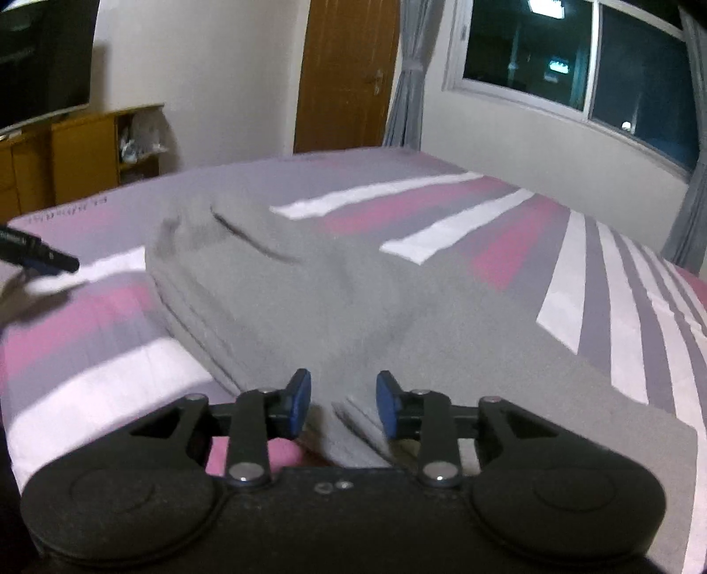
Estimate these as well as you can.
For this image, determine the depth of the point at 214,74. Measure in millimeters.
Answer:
1742
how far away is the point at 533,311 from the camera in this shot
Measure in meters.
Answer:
0.283
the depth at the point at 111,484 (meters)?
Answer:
0.042
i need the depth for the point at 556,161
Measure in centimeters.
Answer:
142.9
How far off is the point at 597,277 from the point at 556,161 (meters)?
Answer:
1.478
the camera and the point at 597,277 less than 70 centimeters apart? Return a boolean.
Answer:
true
